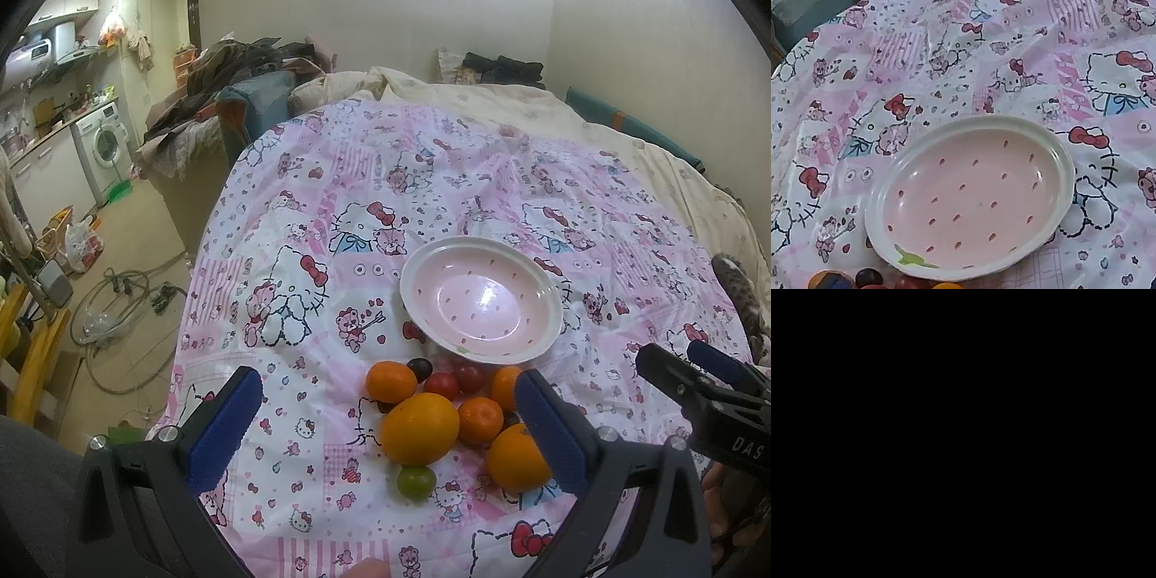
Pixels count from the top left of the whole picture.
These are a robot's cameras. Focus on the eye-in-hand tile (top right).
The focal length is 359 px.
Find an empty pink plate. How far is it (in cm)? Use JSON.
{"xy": [1052, 148], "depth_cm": 34.4}
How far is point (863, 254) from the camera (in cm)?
31.2
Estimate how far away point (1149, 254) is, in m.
0.258
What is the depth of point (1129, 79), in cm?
40.8
